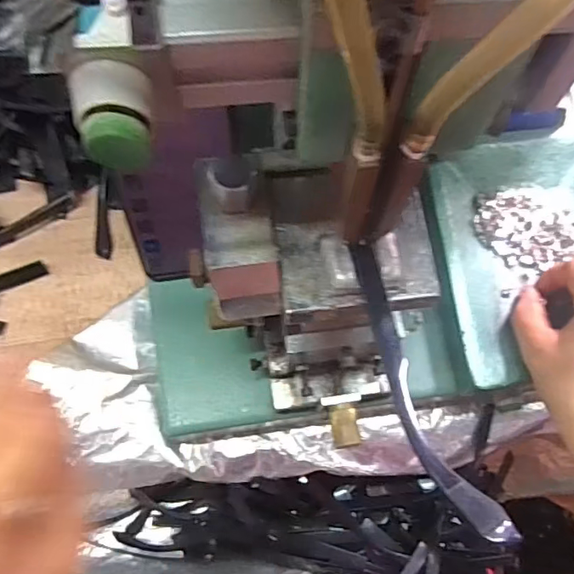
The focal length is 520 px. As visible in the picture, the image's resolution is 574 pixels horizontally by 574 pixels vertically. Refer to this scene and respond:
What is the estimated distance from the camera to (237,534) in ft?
1.623

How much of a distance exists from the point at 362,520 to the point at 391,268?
325 mm

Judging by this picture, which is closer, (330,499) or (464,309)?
(464,309)

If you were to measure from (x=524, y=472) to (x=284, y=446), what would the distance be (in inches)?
21.70

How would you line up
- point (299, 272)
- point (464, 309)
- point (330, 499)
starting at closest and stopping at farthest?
point (299, 272)
point (464, 309)
point (330, 499)

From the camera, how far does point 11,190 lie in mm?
502

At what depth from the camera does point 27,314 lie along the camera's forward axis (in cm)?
46.0

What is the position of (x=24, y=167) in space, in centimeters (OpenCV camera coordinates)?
(-21.6, -9.1, 48.2)

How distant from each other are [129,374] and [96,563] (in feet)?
0.775

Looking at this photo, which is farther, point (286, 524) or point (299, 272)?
point (286, 524)

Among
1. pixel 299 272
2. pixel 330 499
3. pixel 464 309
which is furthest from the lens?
pixel 330 499

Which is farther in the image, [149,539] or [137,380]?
[149,539]

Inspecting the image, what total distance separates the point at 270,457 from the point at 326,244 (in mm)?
227

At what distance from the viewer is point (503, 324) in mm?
396

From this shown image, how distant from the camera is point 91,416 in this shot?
0.409 metres

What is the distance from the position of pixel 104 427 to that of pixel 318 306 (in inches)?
9.65

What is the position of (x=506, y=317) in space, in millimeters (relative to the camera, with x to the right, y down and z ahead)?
(172, 26, 400)

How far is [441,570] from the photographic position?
449 millimetres

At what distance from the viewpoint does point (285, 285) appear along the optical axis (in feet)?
0.832

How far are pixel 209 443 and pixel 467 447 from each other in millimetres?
230

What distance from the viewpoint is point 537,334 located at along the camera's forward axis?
0.350 metres

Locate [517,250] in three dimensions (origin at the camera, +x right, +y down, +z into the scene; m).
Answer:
(0.186, -0.026, 0.423)

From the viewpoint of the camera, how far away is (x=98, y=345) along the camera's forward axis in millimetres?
442
